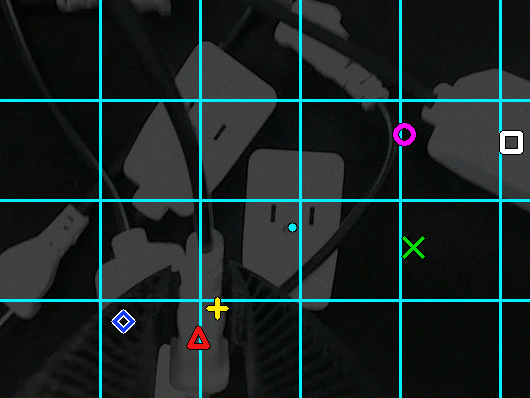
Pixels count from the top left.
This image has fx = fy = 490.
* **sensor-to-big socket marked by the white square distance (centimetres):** 15.0
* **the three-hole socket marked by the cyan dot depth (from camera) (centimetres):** 15.3
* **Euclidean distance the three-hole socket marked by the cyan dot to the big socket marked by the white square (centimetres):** 6.8
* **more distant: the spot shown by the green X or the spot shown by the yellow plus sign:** spot shown by the green X
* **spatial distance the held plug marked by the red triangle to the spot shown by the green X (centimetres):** 8.4
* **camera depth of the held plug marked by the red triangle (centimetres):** 12.3
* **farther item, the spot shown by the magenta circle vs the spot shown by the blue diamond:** spot shown by the magenta circle
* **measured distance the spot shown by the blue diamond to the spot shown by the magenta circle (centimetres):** 11.3
